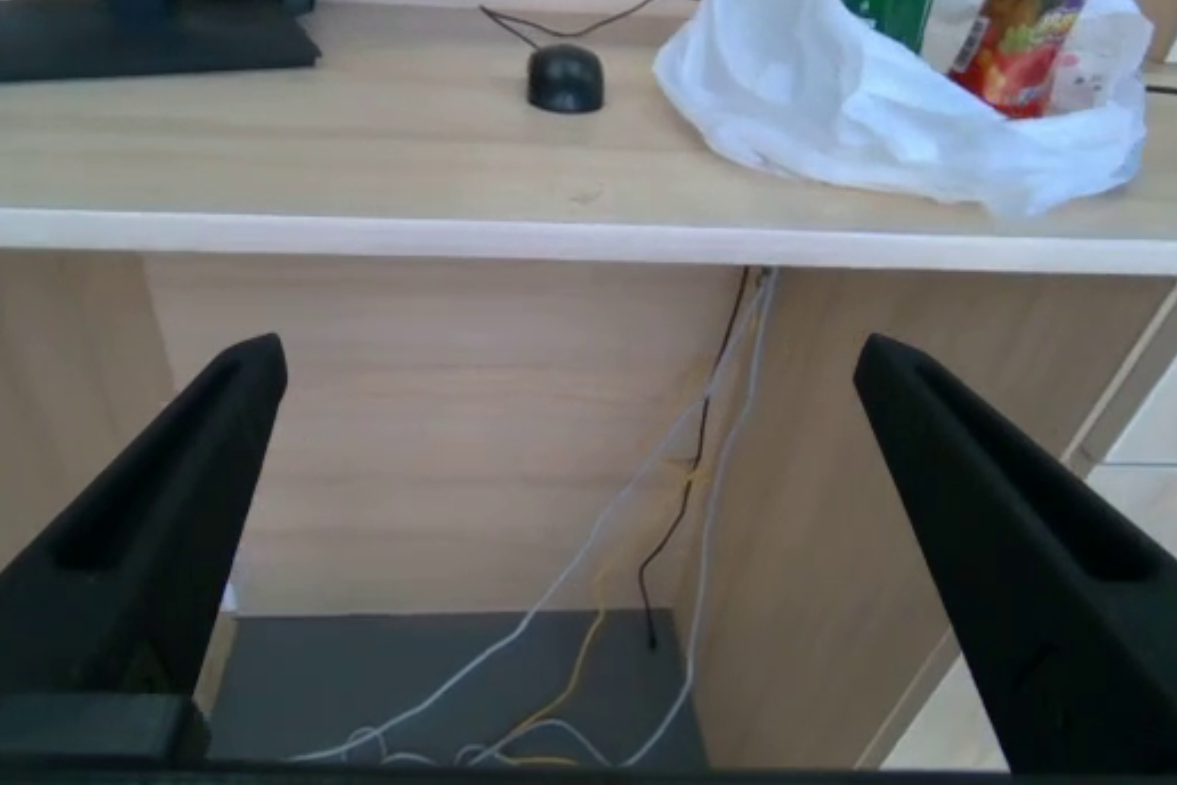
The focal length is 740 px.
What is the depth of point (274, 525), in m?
1.143
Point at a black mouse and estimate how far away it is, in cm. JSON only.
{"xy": [564, 67], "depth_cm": 47.5}
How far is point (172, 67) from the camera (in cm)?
49.4
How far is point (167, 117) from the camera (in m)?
0.432
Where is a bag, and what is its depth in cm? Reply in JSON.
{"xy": [813, 101], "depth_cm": 36.8}
